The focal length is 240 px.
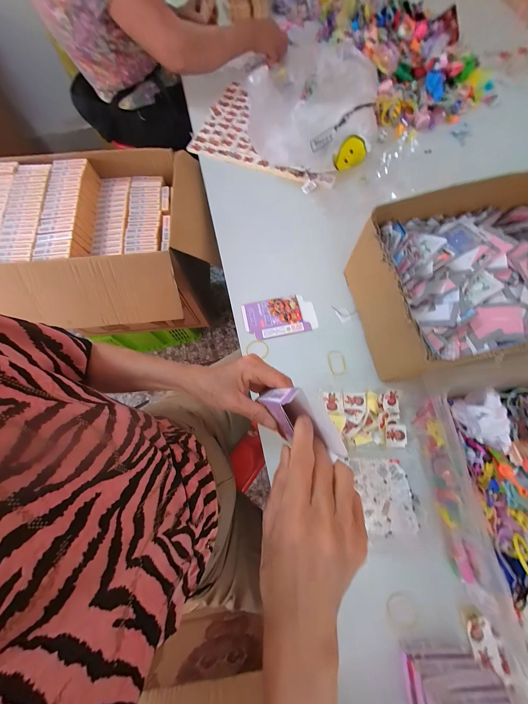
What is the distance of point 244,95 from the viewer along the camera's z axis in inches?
27.57

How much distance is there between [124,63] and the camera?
0.653 metres

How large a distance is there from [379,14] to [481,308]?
0.853 meters

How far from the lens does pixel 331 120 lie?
1.837ft

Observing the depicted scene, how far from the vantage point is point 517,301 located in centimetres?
39.6

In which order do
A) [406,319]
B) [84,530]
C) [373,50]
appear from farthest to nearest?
[373,50] > [406,319] > [84,530]

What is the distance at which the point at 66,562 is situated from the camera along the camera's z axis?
193mm

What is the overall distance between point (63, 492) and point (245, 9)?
51.46 inches

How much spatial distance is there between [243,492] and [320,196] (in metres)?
0.747

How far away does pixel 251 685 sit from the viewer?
13.67 inches

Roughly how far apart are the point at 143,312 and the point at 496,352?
716 millimetres

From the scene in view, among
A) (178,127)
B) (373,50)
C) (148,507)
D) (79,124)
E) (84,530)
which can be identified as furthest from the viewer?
(79,124)

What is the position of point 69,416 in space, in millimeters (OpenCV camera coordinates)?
(-184, 61, 230)

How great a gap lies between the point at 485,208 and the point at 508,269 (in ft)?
0.419

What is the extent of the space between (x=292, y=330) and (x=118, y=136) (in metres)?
0.966

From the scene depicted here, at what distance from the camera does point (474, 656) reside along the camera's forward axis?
0.331m

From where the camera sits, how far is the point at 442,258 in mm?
395

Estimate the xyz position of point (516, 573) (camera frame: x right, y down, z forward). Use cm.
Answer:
(34.9, 30.5, 33.5)

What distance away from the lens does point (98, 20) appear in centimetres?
56.8

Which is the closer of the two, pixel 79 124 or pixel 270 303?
pixel 270 303

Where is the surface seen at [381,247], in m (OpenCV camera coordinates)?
(0.179, -0.158, 0.369)

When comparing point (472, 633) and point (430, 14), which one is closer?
point (472, 633)

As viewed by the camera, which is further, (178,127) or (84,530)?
(178,127)
